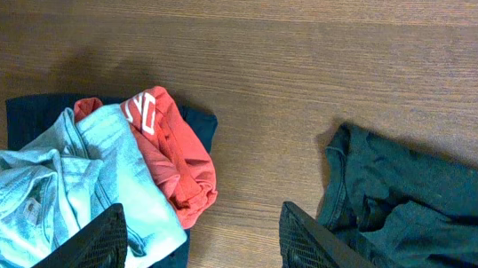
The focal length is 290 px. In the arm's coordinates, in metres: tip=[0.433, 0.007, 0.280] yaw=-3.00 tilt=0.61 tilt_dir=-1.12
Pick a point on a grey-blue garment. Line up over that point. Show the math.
Grey-blue garment: at (53, 191)
Spot straight below the gripper: (250, 167)
Error right in the image ≈ -0.176 m
Error up in the image ≈ -0.017 m
Image right, in the arm's axes = (cos(yaw), sin(yaw)) = (cos(-3.00), sin(-3.00)) = (-0.990, -0.141)
Image up, in the arm's axes = (-sin(yaw), cos(yaw)) = (0.141, -0.990)
Move = error right × image right + error up × image up = -0.176 × (-0.990, -0.141) + (-0.017) × (0.141, -0.990) = (0.172, 0.042) m
New position = tip + move = (0.433, 0.007) + (0.172, 0.042) = (0.605, 0.049) m
Length of the move = √(0.172² + 0.042²) = 0.177 m
Lined up before moving (within 0.02 m)? 0.177 ≥ 0.02, so no
